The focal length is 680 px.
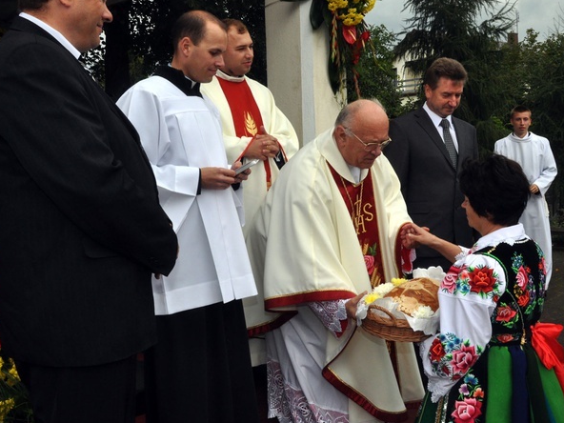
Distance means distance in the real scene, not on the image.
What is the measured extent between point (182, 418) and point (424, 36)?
14.5 meters

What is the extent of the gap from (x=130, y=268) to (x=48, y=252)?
0.78ft

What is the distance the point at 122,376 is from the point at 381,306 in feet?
3.87

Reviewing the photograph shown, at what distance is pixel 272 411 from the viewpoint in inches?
155

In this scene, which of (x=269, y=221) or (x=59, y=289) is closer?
(x=59, y=289)

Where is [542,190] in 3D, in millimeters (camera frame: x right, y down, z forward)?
(3116, -256, 8193)

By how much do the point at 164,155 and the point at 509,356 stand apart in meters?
1.70

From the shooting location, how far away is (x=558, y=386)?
2764 millimetres

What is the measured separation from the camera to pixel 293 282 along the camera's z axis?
343cm

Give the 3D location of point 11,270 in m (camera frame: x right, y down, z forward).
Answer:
(-0.75, 0.16, 1.90)

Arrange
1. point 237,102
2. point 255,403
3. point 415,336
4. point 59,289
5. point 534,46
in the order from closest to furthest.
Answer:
point 59,289 < point 415,336 < point 255,403 < point 237,102 < point 534,46

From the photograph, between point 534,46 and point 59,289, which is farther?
point 534,46

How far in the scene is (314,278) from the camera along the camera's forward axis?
337 cm

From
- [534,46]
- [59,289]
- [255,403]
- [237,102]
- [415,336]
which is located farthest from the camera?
[534,46]

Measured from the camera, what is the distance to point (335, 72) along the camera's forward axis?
5.10m

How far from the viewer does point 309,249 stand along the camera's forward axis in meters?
3.44

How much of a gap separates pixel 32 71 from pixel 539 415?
86.4 inches

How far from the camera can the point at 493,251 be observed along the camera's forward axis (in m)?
2.66

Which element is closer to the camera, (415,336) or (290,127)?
(415,336)

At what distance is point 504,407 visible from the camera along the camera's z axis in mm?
2670

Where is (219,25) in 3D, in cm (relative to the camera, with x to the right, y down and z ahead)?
(-29, -86, 317)

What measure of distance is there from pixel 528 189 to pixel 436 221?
198 cm

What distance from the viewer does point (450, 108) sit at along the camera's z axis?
4694mm
